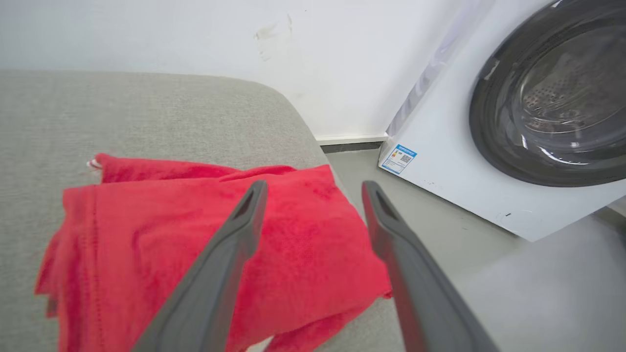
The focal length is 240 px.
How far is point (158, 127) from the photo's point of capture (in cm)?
24.9

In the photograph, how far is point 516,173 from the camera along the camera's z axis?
2.319 ft

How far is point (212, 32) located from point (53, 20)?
9.28 inches

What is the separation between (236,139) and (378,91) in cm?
54.8

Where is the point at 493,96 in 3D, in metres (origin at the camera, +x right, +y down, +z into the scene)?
(0.454, -0.188, 0.585)

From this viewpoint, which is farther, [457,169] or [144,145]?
[457,169]

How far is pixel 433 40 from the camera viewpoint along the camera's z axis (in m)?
0.635

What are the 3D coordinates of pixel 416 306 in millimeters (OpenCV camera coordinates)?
(26, 33, 57)

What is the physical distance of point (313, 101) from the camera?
2.117 feet

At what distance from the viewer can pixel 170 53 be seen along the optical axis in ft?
1.432

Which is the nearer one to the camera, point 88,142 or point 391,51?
point 88,142

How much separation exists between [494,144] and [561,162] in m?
0.168

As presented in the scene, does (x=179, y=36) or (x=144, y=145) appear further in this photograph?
(x=179, y=36)

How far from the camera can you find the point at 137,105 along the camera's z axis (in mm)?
265

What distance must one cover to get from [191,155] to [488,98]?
27.35 inches

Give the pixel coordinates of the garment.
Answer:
[171,235]

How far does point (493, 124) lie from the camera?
0.627 meters

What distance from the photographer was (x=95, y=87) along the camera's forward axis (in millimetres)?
269
